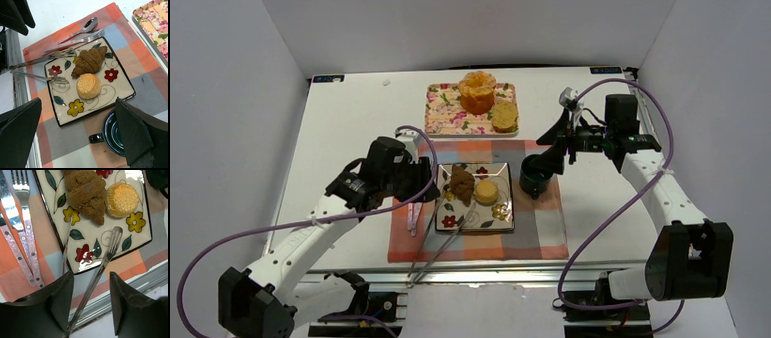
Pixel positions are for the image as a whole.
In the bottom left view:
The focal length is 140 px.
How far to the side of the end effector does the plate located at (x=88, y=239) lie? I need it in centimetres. Estimate: 1.2 cm left.
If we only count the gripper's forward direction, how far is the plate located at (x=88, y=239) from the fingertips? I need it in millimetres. 129 mm along the approach axis.
